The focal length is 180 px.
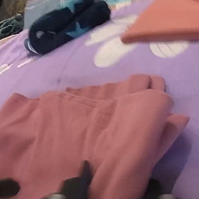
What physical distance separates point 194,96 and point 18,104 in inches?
8.14

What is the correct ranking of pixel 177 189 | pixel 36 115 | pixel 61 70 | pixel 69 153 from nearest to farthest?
1. pixel 177 189
2. pixel 69 153
3. pixel 36 115
4. pixel 61 70

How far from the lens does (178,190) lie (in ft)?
0.289

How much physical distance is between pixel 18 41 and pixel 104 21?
0.480 meters

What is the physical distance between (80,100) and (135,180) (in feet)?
0.370

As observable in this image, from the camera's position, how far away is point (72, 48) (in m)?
0.306

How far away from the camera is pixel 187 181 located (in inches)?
3.51

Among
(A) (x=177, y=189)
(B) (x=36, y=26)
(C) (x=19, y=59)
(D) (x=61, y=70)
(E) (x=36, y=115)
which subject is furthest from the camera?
(C) (x=19, y=59)

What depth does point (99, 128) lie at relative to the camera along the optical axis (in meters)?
0.137

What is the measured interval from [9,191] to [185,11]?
344 millimetres

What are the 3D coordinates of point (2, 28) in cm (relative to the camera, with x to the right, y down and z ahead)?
(-67.0, -50.4, 103.0)

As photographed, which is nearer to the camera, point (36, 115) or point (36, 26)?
point (36, 115)

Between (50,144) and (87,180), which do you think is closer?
(87,180)

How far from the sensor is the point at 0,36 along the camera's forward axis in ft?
3.334

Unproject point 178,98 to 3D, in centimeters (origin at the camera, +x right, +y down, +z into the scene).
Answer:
(6.4, -0.2, 13.4)

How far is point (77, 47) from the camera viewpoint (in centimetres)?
29.7

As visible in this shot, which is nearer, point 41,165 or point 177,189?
point 177,189

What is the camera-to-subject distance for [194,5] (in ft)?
0.908

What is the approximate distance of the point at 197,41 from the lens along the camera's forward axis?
0.176 meters

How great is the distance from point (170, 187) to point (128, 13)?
0.400m

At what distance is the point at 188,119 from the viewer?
0.106 m

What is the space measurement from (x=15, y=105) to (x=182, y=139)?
20.2cm

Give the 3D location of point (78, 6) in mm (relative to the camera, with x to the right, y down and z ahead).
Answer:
(-47, -206, 353)
